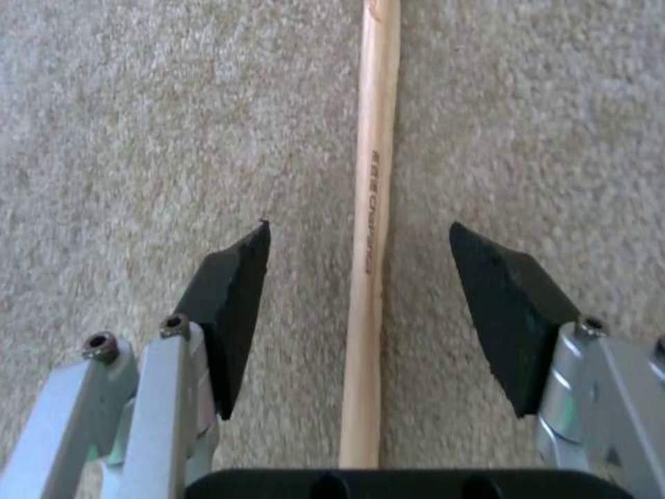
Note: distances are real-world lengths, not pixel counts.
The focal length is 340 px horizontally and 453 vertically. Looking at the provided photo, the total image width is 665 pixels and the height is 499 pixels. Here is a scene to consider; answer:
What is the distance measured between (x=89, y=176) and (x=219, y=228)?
3.35 inches

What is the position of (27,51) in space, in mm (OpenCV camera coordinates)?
(-188, -92, 206)

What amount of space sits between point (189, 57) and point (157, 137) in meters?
0.036

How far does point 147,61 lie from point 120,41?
23 mm

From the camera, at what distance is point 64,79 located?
0.196 meters

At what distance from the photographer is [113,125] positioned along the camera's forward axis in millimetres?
183

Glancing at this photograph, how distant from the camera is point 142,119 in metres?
0.179

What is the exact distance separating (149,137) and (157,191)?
24mm

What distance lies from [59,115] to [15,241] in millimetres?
59

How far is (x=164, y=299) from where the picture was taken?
162 millimetres

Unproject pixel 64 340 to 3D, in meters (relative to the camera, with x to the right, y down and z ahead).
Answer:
(-0.138, 0.035, 0.171)

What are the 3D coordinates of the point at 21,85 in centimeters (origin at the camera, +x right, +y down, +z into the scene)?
(-18.9, -7.5, 20.2)

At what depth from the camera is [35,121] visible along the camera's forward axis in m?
0.196

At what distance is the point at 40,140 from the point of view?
0.193 meters

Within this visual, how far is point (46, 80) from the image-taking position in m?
0.199

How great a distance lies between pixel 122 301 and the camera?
16.7 centimetres

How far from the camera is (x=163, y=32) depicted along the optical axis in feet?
0.602
